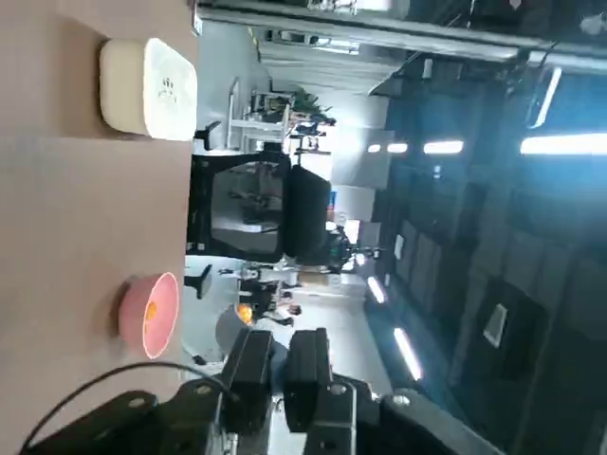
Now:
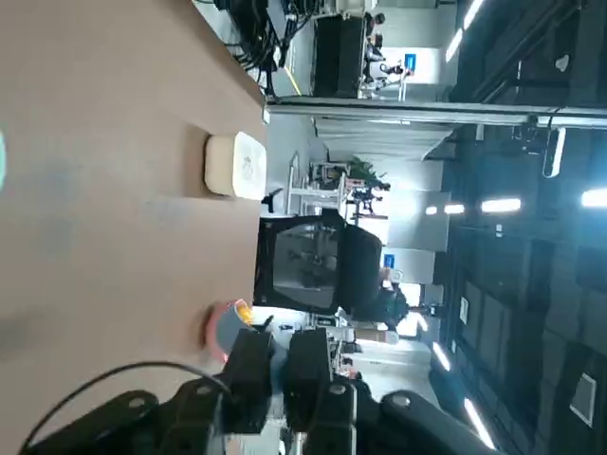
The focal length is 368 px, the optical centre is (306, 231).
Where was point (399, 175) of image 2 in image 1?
[344, 110]
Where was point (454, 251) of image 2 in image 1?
[393, 190]
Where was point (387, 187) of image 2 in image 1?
[332, 122]
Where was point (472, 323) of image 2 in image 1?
[406, 259]
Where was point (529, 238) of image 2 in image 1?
[465, 180]
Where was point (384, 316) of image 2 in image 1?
[328, 259]
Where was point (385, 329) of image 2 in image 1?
[328, 272]
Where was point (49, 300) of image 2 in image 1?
out of view
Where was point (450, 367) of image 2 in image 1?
[382, 299]
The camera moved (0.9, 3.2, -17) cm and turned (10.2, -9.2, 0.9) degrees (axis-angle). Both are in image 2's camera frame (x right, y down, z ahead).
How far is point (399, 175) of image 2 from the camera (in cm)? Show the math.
In image 1: (344, 110)
Lens distortion: small
Without the rotation = (344, 110) rotated by (-10.2, 9.2, -0.9) degrees = (401, 176)
Disparity in x = 401 - 399 = 2 px, too small to triangulate
Depth: about 660.5 cm
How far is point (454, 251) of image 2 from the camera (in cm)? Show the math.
In image 1: (393, 190)
Lens distortion: small
Without the rotation = (393, 190) rotated by (-10.2, 9.2, -0.9) degrees = (458, 254)
Disparity in x = 458 - 454 = 4 px, too small to triangulate
Depth: about 677.2 cm
